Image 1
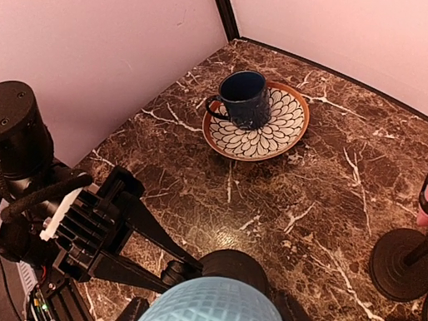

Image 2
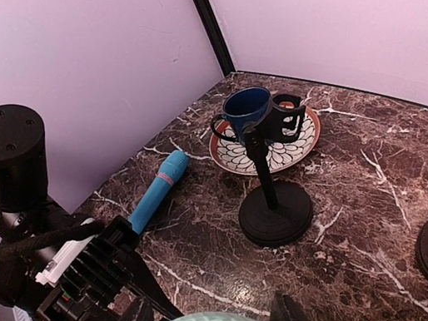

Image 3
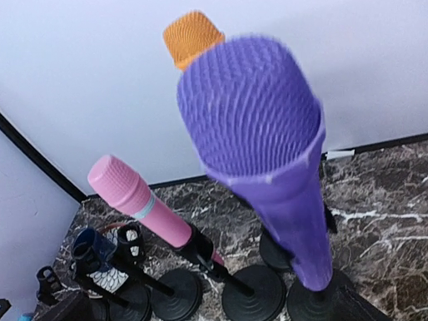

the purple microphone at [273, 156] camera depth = 8.4 centimetres
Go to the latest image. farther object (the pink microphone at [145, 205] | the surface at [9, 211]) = the surface at [9, 211]
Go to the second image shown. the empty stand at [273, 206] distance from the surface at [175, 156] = 22.5 centimetres
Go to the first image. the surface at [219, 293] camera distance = 7.3 centimetres
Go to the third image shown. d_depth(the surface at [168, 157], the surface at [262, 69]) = 62.9 centimetres
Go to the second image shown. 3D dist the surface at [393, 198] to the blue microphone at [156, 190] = 39.3 centimetres
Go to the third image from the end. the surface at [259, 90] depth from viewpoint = 52.3 centimetres
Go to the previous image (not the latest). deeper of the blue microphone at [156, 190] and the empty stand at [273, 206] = the blue microphone
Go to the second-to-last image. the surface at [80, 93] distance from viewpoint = 59.1 centimetres
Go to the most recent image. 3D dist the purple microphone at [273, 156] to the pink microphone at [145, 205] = 22.7 centimetres
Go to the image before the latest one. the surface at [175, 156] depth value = 54.0 centimetres
